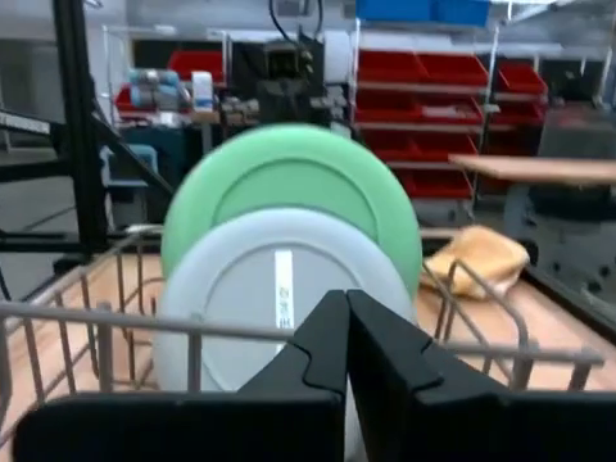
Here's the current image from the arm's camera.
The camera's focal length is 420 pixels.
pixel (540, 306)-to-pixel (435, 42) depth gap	3.1 m.
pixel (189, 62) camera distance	3.7 m.
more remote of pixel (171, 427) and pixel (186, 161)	Pixel (186, 161).
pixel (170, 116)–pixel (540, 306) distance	2.4 m.
